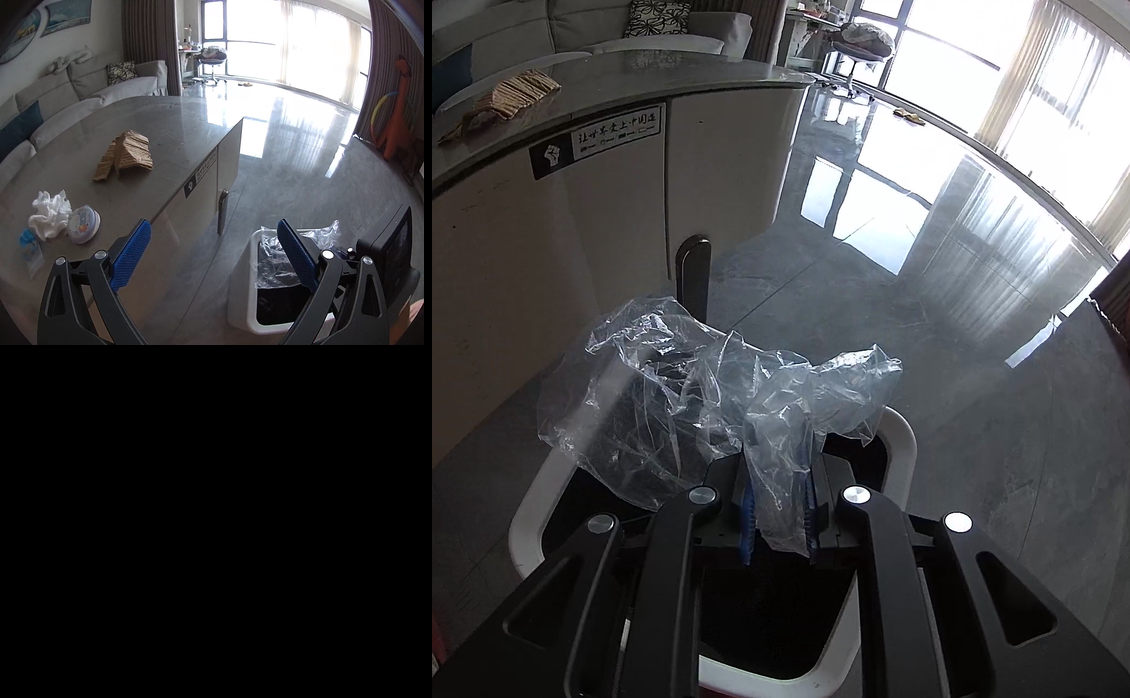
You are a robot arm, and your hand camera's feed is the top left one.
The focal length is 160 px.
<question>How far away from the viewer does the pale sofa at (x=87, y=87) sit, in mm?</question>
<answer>1196 mm.</answer>
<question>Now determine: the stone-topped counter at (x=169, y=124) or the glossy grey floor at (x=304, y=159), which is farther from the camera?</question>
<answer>The glossy grey floor.</answer>
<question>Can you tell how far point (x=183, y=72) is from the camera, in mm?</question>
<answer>2832 mm.</answer>
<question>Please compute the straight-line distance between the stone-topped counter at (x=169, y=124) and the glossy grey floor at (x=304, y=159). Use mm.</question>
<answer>922 mm.</answer>
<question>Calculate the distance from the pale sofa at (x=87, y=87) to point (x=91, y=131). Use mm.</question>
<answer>1551 mm.</answer>
